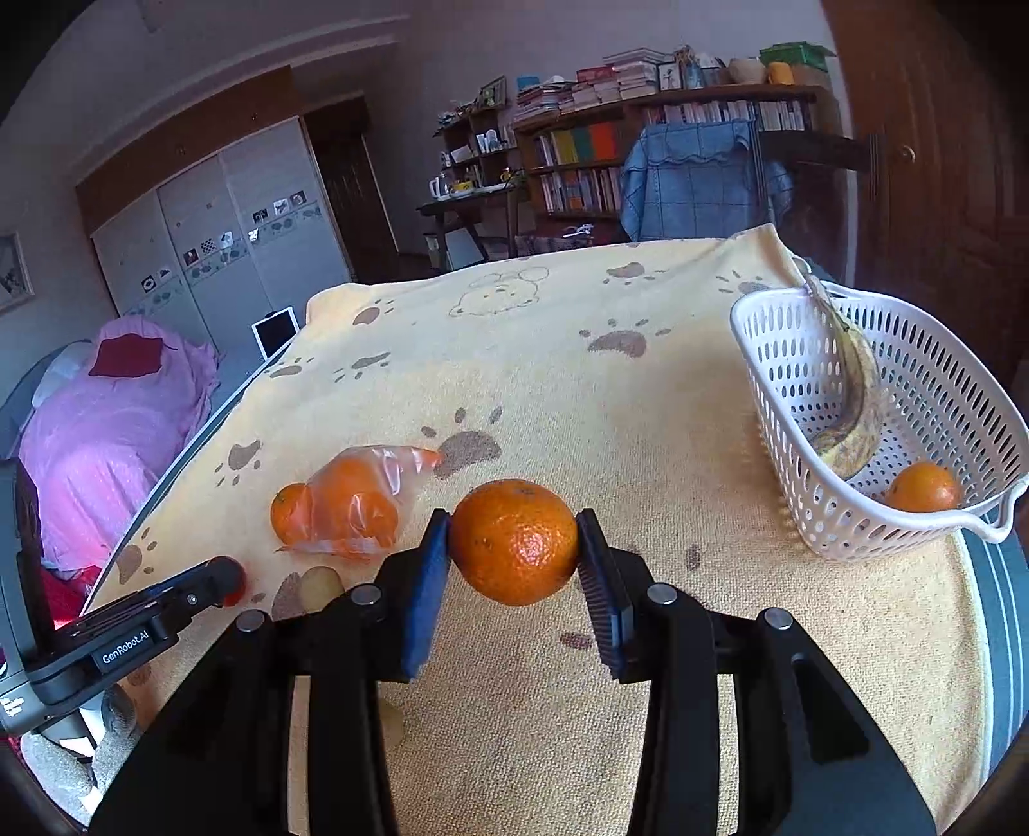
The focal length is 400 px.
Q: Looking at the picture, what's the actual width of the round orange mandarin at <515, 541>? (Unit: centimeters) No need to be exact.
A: 4 cm
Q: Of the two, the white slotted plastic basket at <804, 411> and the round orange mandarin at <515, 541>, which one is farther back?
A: the white slotted plastic basket
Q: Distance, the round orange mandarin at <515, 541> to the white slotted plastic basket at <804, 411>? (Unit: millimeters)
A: 210 mm
